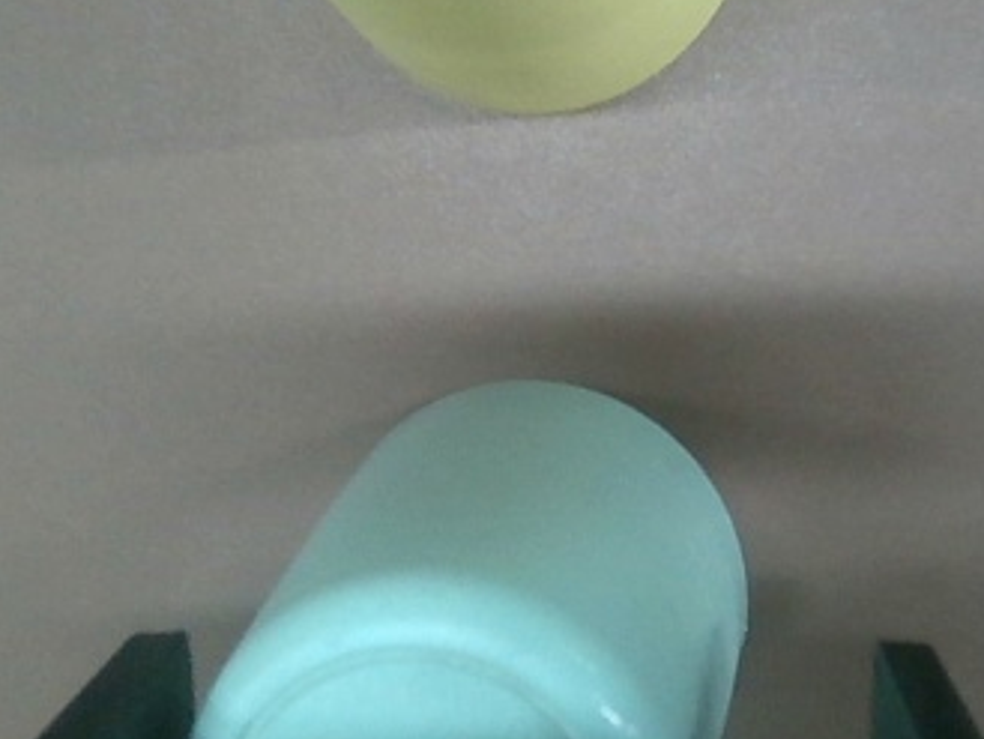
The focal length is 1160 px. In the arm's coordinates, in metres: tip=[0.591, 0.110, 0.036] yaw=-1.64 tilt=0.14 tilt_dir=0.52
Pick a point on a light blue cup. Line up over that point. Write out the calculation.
Light blue cup: pixel (456, 737)
Where the gripper would land: (544, 671)
Error right in the picture ≈ -0.003 m
Error up in the picture ≈ 0.011 m (measured in the arm's xy plane; from this camera angle, the point appears below the landing spot)
Picture right, in the arm's axes = (cos(yaw), sin(yaw)) = (cos(-1.64), sin(-1.64)) = (-0.069, -0.998)
Picture up, in the arm's axes = (-sin(yaw), cos(yaw)) = (0.998, -0.069)
Move = error right × picture right + error up × picture up = -0.003 × (-0.069, -0.998) + 0.011 × (0.998, -0.069) = (0.011, 0.002) m
Target = tip + move = (0.591, 0.110) + (0.011, 0.002) = (0.602, 0.112) m
Length of the move = √(0.011² + 0.002²) = 0.011 m
Lined up before the move (within 0.02 m)? 0.011 < 0.02, so yes
